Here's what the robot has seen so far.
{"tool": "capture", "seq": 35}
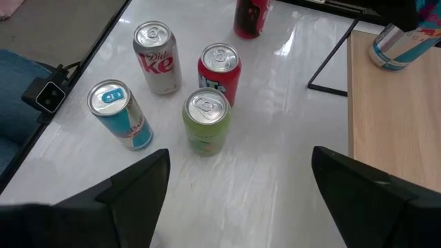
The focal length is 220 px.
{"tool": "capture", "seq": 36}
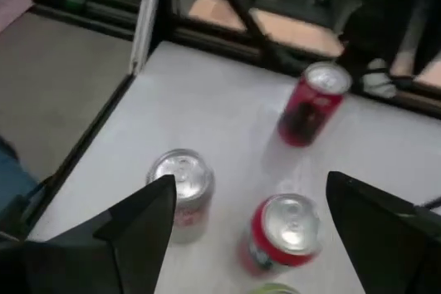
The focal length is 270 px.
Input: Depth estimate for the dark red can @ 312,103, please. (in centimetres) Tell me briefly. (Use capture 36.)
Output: About 33.9 centimeters.
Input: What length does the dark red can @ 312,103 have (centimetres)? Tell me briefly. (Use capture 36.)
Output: Around 13.0 centimeters, longest side.
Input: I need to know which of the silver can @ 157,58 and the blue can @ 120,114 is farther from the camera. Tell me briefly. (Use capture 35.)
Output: The silver can sits farther back.
